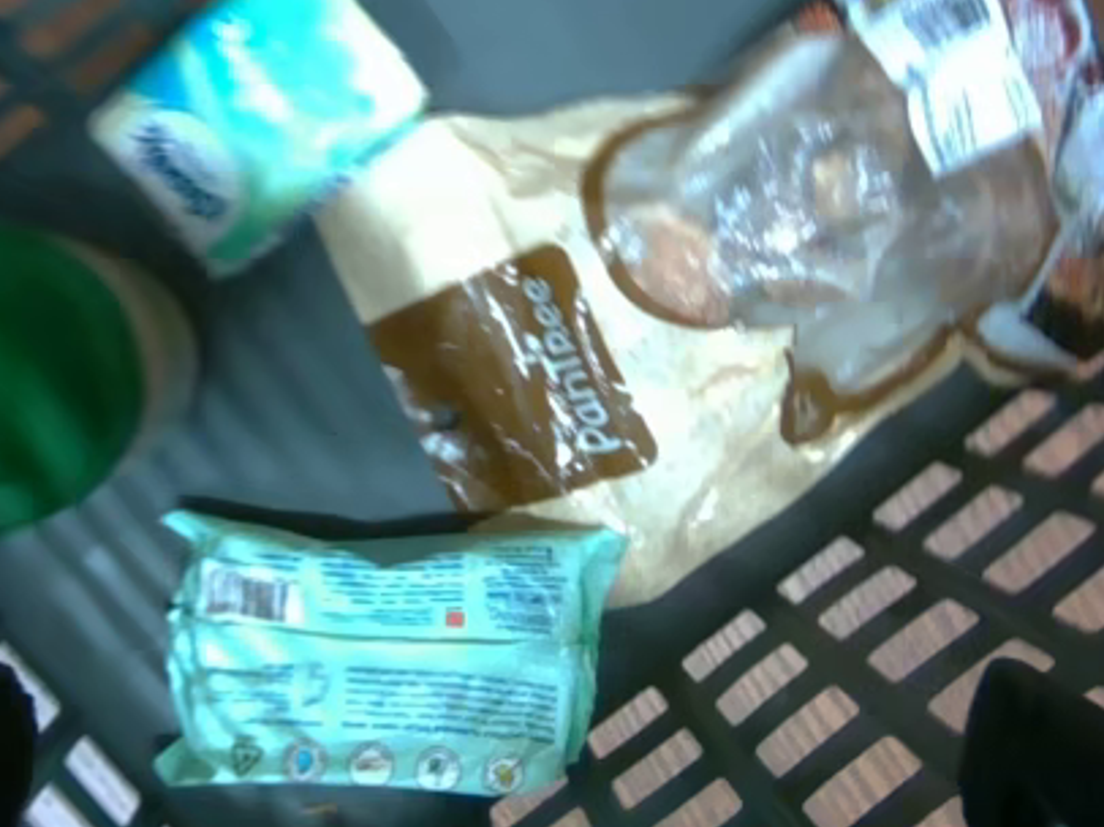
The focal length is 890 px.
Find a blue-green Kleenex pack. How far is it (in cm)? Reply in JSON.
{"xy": [379, 662], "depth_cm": 24.9}
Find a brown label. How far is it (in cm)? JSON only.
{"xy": [507, 382], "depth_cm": 25.4}
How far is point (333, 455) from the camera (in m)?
0.267
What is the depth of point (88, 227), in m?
0.251
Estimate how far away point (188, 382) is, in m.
0.244
